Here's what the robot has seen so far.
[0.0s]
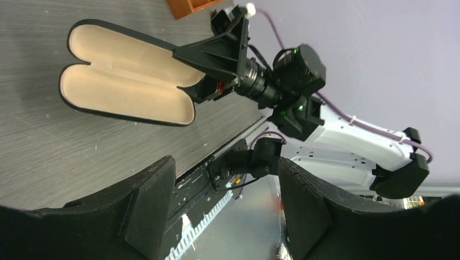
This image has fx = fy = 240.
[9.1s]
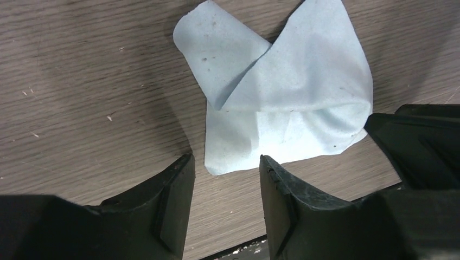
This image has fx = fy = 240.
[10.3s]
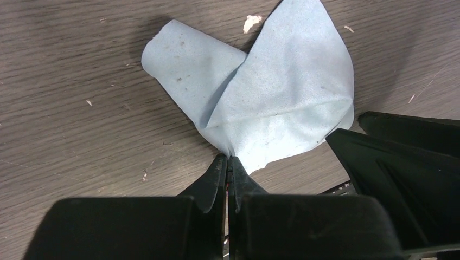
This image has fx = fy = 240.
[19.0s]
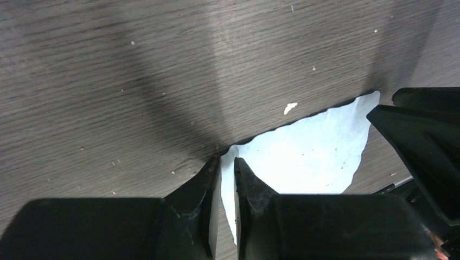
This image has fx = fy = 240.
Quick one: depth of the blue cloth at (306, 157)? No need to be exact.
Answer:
19 centimeters.
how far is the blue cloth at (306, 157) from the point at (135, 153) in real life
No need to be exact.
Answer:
13 centimeters.
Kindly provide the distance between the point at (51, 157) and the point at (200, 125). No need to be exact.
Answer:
7 centimeters.
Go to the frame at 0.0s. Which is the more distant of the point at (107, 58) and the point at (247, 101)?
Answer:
The point at (247, 101).
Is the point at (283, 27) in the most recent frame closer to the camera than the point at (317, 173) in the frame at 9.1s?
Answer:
Yes.
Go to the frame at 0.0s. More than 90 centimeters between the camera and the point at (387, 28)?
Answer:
No.
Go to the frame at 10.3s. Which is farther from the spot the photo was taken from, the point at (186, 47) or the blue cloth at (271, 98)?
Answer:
The blue cloth at (271, 98).
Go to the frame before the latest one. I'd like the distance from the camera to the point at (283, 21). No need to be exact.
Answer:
12 centimeters.
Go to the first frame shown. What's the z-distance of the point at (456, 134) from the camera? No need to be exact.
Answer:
63 centimeters.
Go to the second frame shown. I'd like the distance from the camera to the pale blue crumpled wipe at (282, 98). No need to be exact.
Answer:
13 centimeters.
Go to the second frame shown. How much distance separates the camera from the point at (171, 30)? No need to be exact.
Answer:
11 centimeters.
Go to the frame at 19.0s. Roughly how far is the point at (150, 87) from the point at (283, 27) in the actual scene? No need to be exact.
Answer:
7 centimeters.
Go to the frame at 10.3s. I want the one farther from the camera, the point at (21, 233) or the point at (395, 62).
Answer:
The point at (395, 62).
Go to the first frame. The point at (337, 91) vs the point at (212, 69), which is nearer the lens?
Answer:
The point at (212, 69).
